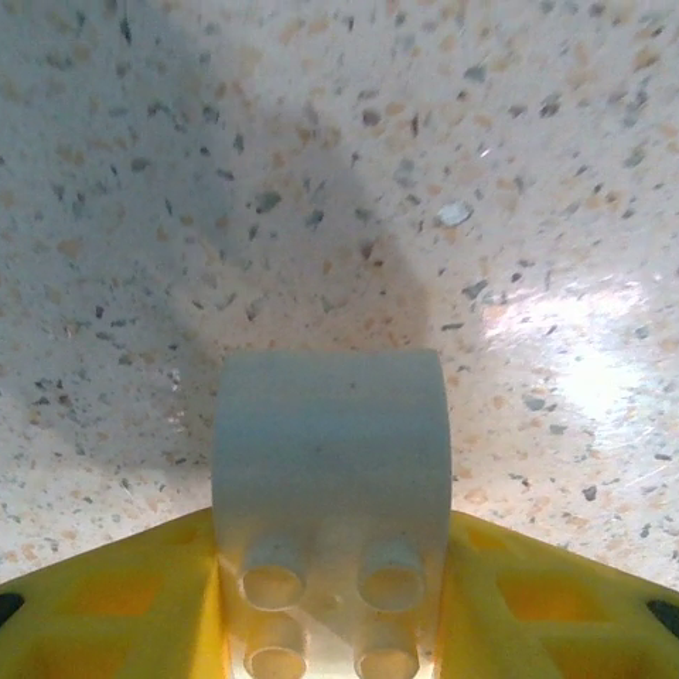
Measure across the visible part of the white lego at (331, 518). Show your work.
Actual span ≈ 4.0 cm
Edges: (331, 354), (331, 630)
Span in pixels = 630 − 354 = 276 px
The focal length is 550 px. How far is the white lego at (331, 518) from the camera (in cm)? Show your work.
Depth = focal length × actual span / span in pixels = 550 × 4.0 / 276 = 8.0 cm
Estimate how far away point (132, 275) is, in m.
0.094
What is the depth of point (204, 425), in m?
0.105
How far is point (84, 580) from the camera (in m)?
0.067
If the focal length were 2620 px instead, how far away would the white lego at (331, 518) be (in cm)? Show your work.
Depth = focal length × actual span / span in pixels = 2620 × 4.0 / 276 = 38.0 cm
